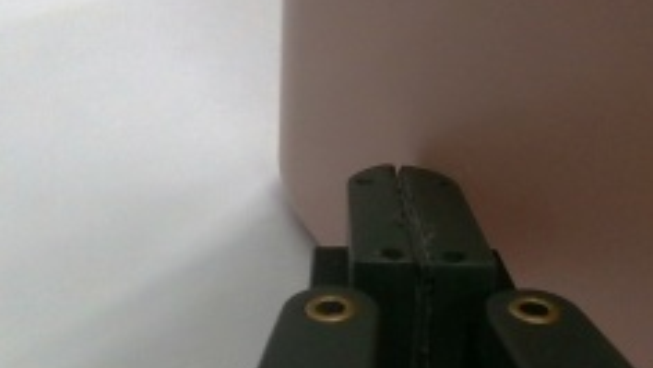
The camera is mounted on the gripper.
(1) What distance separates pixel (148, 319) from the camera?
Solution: 5.8 inches
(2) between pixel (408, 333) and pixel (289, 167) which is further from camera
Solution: Pixel (289, 167)
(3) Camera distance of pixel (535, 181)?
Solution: 3.6 inches
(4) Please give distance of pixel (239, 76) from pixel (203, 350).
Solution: 3.9 inches
